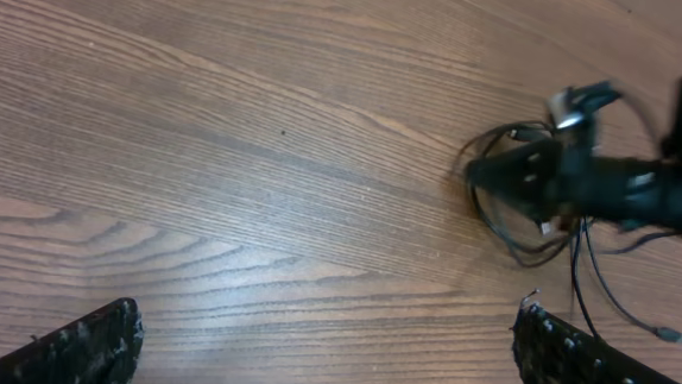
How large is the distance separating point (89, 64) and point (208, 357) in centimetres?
25.4

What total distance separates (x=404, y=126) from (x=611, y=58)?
0.439 metres

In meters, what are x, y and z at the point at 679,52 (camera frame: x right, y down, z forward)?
(0.622, -0.256, 0.712)

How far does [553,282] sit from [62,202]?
0.489 metres

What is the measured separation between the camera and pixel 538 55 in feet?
1.792

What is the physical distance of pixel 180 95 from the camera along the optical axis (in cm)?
33.2

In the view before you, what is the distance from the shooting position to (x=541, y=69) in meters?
0.539

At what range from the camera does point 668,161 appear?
310 mm

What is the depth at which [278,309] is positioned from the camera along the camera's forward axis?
32.0 centimetres

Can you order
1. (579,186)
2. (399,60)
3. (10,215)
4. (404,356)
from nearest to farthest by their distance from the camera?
(10,215) → (579,186) → (404,356) → (399,60)

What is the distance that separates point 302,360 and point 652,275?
0.493 meters

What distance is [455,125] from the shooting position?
1.473ft

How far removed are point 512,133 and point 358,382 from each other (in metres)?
0.343

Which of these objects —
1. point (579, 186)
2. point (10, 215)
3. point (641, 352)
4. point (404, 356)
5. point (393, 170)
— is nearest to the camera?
point (10, 215)

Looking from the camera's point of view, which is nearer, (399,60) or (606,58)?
(399,60)

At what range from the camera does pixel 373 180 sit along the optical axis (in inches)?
15.22

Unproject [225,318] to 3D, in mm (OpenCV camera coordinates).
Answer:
(-91, 99, 302)

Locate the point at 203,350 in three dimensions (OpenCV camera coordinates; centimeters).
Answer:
(-10.4, 12.0, 29.1)

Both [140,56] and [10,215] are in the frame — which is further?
[140,56]

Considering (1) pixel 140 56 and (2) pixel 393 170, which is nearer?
(1) pixel 140 56

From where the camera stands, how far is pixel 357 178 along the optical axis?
38.0 centimetres

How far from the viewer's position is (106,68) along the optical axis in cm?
31.3

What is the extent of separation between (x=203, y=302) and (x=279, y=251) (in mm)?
72
